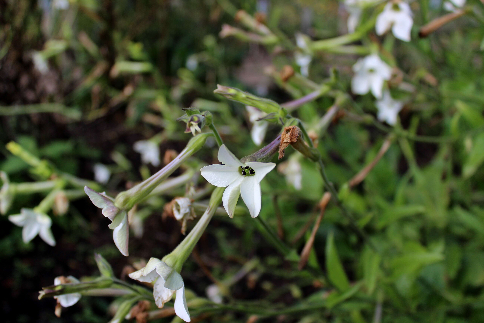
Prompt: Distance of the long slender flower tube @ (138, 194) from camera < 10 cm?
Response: Nope

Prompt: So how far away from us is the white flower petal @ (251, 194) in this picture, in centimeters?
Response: That's 20.5 cm.

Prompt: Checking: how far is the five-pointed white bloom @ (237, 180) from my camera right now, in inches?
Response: Close to 8.2 in.

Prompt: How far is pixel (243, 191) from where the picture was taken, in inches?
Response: It's roughly 8.1 in from the lens.

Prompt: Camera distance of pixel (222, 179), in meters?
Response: Its depth is about 0.205 m.

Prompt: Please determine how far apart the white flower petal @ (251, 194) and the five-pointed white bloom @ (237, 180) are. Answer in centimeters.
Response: About 1.0 cm apart.

